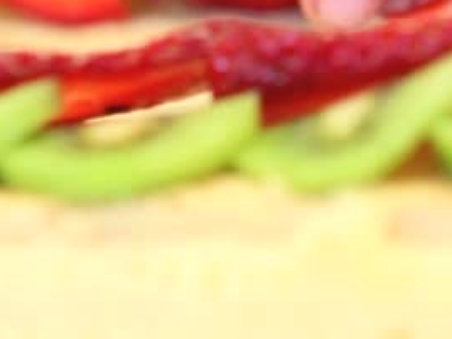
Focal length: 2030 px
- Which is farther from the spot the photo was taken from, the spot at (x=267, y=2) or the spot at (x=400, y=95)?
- the spot at (x=267, y=2)
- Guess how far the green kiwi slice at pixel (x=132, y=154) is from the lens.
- 0.333 metres
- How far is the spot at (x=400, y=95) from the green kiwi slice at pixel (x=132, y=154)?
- 0.045 metres
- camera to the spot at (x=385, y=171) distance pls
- 0.331 metres
